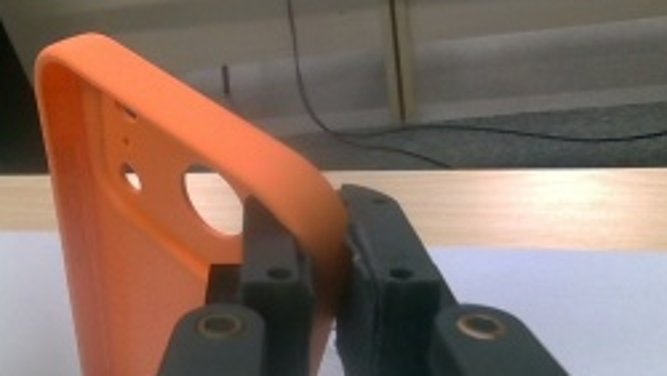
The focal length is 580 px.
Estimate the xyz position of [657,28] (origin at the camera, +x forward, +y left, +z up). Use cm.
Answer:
(168.9, -86.9, 43.3)

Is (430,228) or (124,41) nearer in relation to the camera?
(430,228)

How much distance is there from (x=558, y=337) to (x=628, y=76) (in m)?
1.588

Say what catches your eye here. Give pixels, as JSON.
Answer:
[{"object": "case", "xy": [140, 238]}]

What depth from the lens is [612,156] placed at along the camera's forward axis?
4.965 ft

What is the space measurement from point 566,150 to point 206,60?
3.164 feet

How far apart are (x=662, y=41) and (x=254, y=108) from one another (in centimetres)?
117.7

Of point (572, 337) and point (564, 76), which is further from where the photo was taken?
point (564, 76)

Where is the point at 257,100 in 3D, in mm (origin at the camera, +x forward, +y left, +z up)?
(1947, 262, 297)

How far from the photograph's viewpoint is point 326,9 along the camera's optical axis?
1.428 m

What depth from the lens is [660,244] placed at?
1.286 ft

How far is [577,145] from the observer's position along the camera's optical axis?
1.564 metres

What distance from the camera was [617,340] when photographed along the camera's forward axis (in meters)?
0.318

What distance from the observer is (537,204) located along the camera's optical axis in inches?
16.99

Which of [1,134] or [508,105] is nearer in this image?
[1,134]

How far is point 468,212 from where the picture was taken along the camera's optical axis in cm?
43.4

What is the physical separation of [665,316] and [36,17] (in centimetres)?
163.0

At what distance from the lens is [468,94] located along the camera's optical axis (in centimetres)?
176.9
